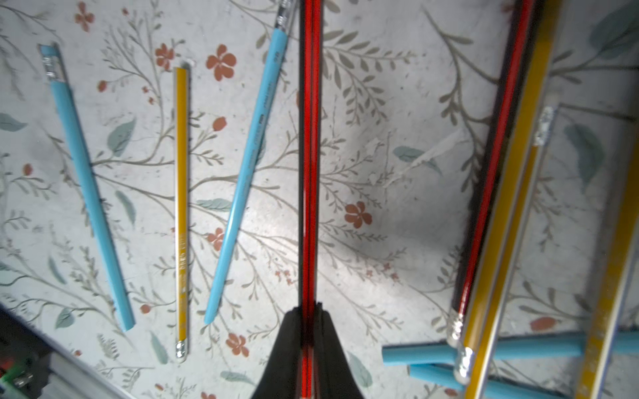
> what's the gap in depth from point 183,247 to point 45,283
0.049 metres.
> what's the gap in depth from point 309,375 to point 462,360
0.047 metres.
> Estimate depth: point 173,177.
0.142 metres.
> I'd like the distance from the camera to point 383,268.
0.122 metres.
> What depth does the camera see point 49,60 at?
0.139 metres.
> Straight-line distance, point 173,177 to point 383,268?
0.137 metres.
> Roughly how far is point 309,375 from point 45,283 in the actual scene?
0.266 metres.
